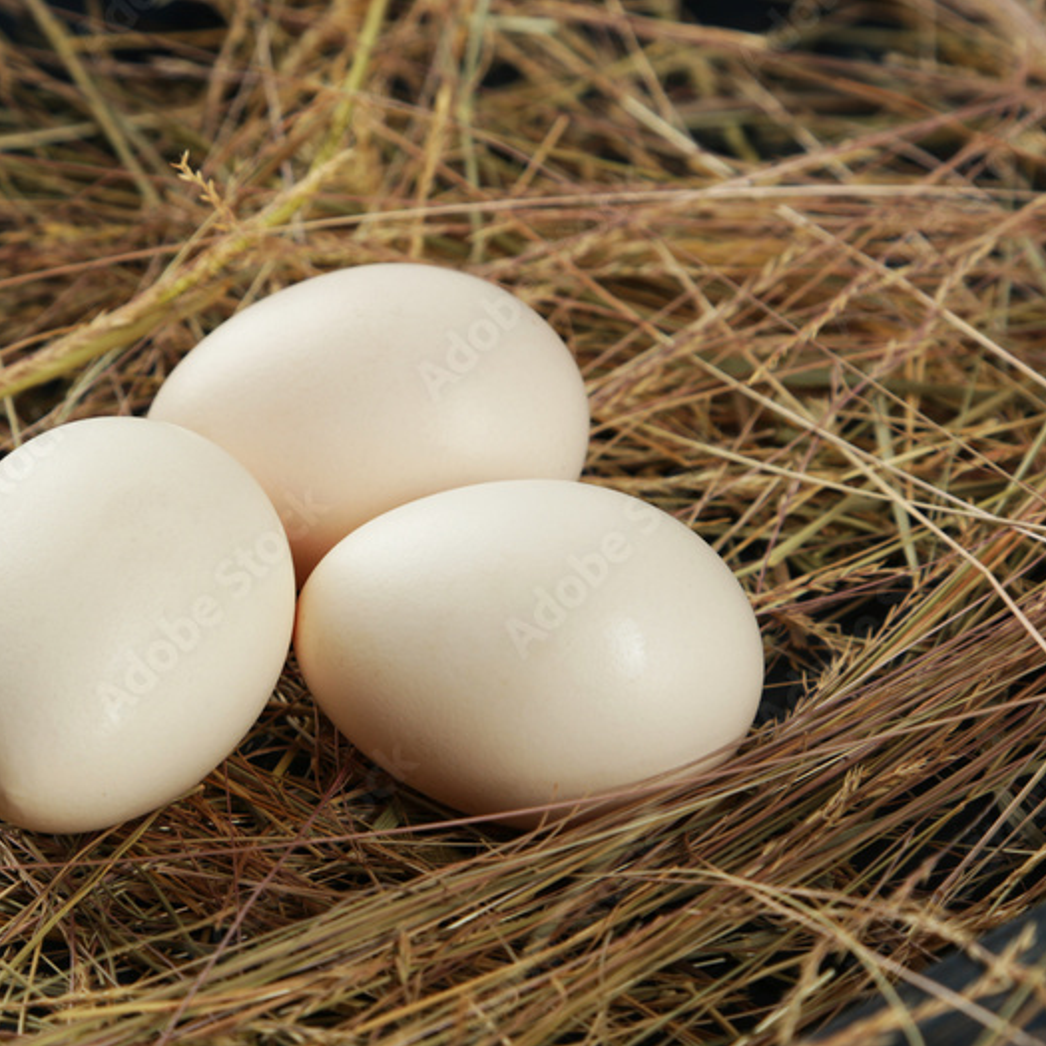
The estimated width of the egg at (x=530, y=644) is 4 cm.
